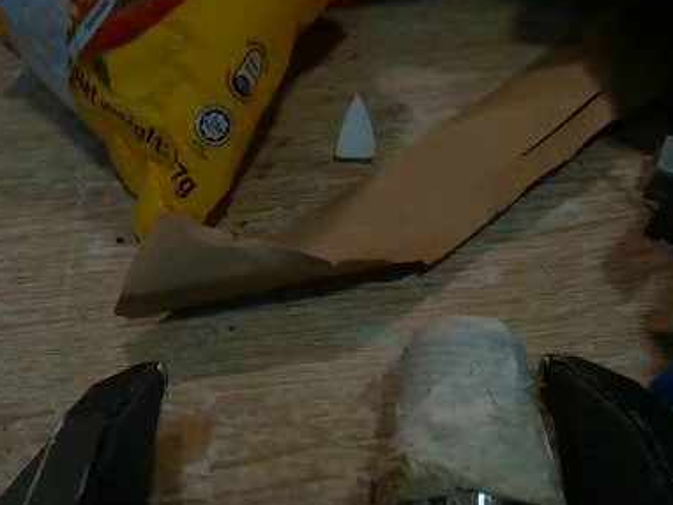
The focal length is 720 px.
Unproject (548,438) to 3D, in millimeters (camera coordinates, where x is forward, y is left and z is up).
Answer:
(95, -28, -25)

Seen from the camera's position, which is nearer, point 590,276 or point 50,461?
point 50,461

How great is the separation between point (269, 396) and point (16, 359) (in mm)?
52

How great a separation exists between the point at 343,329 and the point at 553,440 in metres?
0.053

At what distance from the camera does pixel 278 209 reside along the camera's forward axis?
159mm

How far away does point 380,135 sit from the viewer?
0.170m

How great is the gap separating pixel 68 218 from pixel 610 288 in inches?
4.57

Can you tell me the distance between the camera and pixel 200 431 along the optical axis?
0.124 metres

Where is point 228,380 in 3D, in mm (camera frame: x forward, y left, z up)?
(130, 20, -24)

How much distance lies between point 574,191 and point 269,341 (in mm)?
71

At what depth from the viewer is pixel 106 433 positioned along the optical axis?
0.267 ft

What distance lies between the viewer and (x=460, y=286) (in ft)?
0.460

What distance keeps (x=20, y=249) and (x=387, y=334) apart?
84 mm

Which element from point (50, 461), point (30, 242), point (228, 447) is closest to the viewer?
point (50, 461)

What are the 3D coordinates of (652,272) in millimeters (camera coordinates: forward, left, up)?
(138, -59, -4)

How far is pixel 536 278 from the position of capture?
0.460 feet

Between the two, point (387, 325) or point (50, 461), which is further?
point (387, 325)

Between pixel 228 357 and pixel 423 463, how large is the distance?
52 mm

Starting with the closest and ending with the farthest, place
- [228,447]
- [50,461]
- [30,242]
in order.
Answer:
[50,461]
[228,447]
[30,242]

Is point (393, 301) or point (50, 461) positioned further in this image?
point (393, 301)

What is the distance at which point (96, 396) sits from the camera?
90 mm

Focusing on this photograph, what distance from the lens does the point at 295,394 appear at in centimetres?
12.8

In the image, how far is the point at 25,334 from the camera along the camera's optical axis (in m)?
0.141
